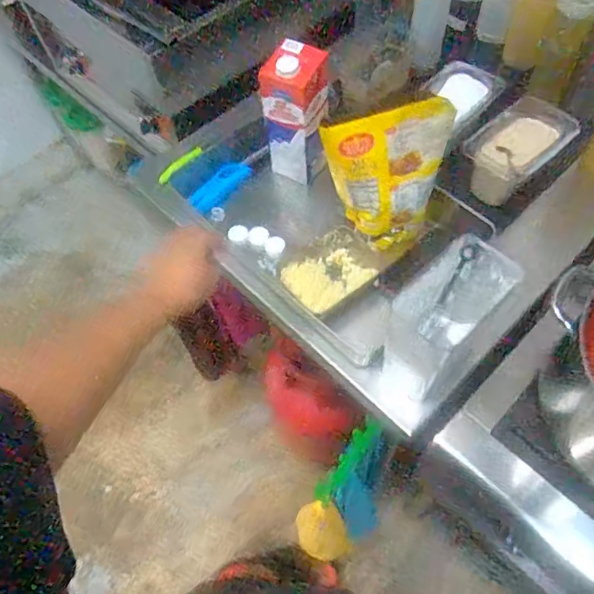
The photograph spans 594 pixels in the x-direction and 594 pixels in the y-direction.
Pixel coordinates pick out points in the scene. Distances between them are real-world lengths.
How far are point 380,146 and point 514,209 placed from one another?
286mm

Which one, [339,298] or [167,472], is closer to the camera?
[339,298]

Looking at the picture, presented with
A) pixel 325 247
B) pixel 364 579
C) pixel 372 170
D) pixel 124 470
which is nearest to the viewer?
pixel 372 170

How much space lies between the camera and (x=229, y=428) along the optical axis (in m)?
1.402

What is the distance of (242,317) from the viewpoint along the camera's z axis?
143.8cm

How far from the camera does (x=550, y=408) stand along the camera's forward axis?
27.04 inches

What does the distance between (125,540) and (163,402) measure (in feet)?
1.144

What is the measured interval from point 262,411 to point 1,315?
37.96 inches

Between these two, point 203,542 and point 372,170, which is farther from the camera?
point 203,542

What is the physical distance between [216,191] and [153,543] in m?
0.930

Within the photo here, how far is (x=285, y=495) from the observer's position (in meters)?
1.314

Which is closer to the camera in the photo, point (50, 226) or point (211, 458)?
point (211, 458)

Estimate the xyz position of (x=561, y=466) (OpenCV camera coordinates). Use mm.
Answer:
(350, 225, 686)

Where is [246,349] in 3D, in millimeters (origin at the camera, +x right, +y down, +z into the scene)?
(-141, 147, 1436)

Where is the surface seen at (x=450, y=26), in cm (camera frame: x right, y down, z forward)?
(26.0, -45.9, 87.7)

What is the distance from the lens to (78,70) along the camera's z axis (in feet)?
3.781

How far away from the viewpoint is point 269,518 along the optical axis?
1.296m

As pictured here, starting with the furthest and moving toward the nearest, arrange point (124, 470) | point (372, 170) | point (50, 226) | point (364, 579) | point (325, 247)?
point (50, 226) → point (124, 470) → point (364, 579) → point (325, 247) → point (372, 170)

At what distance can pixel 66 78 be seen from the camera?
1.168 metres

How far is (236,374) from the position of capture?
1432 millimetres

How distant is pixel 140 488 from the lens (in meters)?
1.342

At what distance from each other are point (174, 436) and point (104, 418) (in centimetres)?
19.2

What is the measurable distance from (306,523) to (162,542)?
452mm
